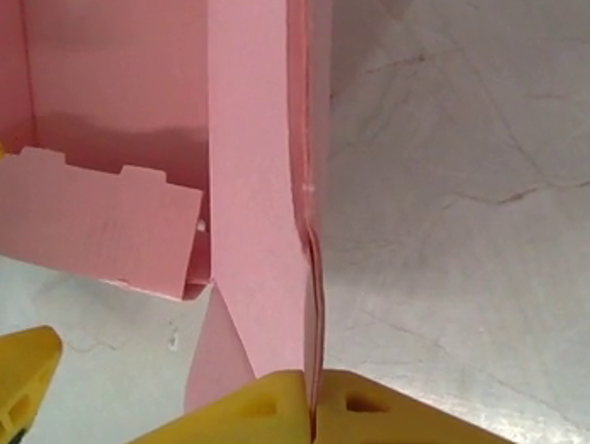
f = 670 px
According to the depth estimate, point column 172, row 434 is 7.5 centimeters from the camera.
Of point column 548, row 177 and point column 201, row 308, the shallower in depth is point column 548, row 177.
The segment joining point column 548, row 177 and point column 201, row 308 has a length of 14.9 centimeters.
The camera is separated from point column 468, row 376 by 22.2 centimeters.
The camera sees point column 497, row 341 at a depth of 21.5 centimeters.
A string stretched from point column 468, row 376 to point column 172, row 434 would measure 16.5 centimeters.
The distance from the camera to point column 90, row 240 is 24.4 centimeters.
